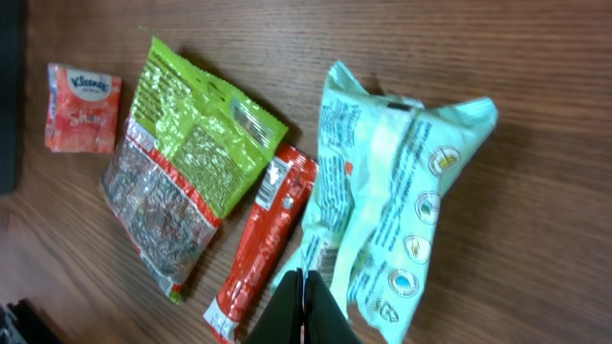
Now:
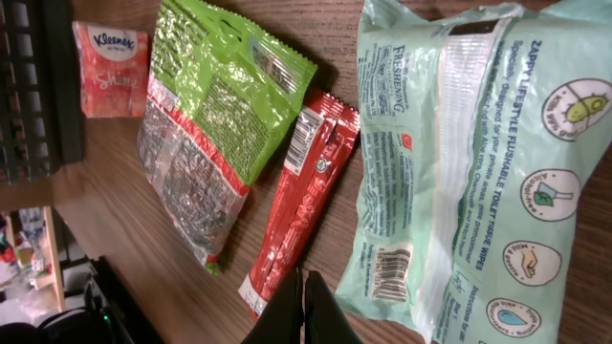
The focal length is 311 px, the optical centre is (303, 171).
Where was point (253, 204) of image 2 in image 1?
[222, 236]
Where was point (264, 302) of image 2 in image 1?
[231, 321]
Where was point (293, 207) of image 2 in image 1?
[261, 237]
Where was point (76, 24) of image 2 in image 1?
[54, 66]
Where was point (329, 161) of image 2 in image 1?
[294, 200]
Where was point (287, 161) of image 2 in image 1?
[258, 198]
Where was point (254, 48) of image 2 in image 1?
[236, 108]
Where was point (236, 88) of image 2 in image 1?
[215, 137]
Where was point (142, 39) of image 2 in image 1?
[116, 83]
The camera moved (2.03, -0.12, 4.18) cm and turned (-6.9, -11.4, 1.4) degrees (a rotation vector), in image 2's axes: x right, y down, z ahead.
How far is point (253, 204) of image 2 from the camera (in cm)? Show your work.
Match in image 1: (222, 236)
Lens distortion: small
Corrected for the turn = (222, 236) rotated by (6.9, 11.4, -1.4) degrees = (288, 197)
Disparity in x = 288 - 253 = 35 px
Pixels from centre = 288 - 303 = -15 px
Depth = (focal length * move right - pixels from centre * move ahead) / disparity = (311 * 2.03 - (-15) * 4.18) / 35 = (631.33 - (-62.7)) / 35 = 694.03 / 35 = 19.8 cm
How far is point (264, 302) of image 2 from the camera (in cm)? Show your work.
Match in image 1: (231, 321)
Lens distortion: small
Corrected for the turn = (231, 321) rotated by (6.9, 11.4, -1.4) degrees = (299, 275)
Disparity in x = 299 - 264 = 35 px
Pixels from centre = 299 - 303 = -4 px
Depth = (focal length * move right - pixels from centre * move ahead) / disparity = (311 * 2.03 - (-4) * 4.18) / 35 = (631.33 - (-16.72)) / 35 = 648.05 / 35 = 18.5 cm
